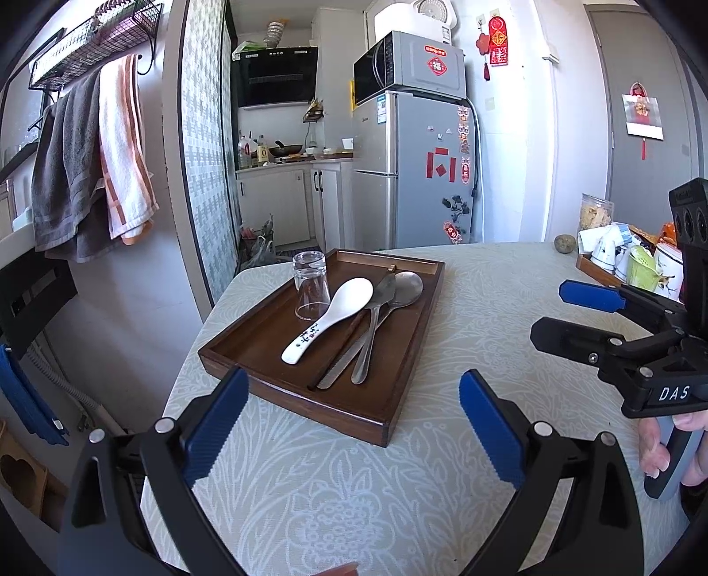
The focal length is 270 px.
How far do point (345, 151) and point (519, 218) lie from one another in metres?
0.963

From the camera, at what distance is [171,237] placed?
1.766ft

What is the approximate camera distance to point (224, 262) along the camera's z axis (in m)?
1.268

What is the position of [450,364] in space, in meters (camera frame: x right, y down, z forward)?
(0.091, 0.065, 0.234)

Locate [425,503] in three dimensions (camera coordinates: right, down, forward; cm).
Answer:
(4.5, 12.7, 12.4)

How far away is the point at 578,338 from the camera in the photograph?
9.5cm

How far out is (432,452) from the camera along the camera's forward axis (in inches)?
6.20

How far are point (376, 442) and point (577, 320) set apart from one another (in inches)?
12.24

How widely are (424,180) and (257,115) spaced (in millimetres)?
1982

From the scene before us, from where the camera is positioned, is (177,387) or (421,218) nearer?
(177,387)

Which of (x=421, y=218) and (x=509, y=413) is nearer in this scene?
(x=509, y=413)

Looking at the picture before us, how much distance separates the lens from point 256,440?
6.64 inches

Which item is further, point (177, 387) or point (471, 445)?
point (177, 387)

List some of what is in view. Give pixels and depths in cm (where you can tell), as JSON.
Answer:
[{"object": "dark chopstick", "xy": [332, 356], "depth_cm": 23.1}, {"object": "metal spoon", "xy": [398, 293], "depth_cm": 30.9}, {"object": "upturned clear glass", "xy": [311, 290]}, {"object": "dark wooden tray", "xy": [248, 350], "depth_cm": 24.4}, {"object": "white ceramic spoon", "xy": [332, 317], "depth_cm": 27.4}]

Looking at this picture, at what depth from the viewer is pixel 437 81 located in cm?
73.2

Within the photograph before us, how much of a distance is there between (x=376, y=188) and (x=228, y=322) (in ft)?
2.740

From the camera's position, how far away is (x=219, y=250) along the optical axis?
1.188 m

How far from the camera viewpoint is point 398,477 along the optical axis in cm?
14.3
